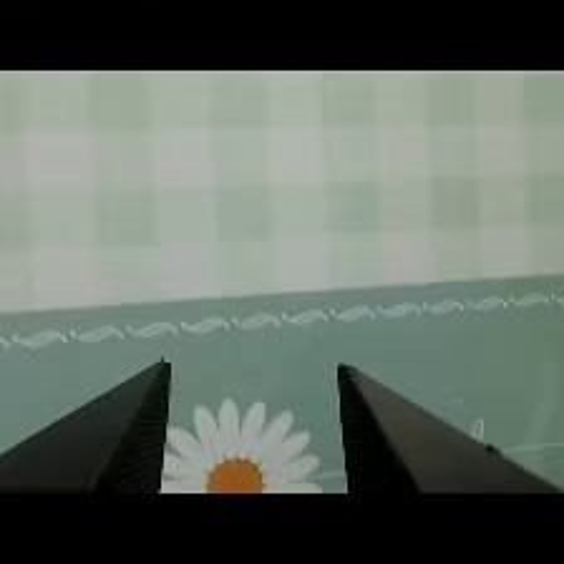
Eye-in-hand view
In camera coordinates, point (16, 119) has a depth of 37.4 cm.
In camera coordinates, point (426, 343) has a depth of 43.1 cm.
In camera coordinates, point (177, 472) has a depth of 39.2 cm.
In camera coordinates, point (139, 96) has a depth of 38.9 cm.
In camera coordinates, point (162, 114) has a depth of 39.2 cm.
